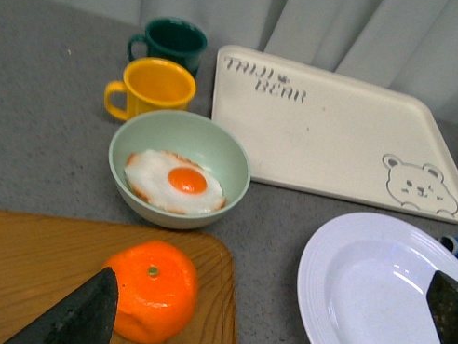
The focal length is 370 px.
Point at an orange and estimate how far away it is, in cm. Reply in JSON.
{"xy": [155, 274], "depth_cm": 25.6}
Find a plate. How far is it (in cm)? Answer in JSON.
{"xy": [369, 265], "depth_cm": 39.8}
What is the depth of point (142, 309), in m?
0.246
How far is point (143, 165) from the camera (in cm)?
36.9
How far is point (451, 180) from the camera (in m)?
0.557
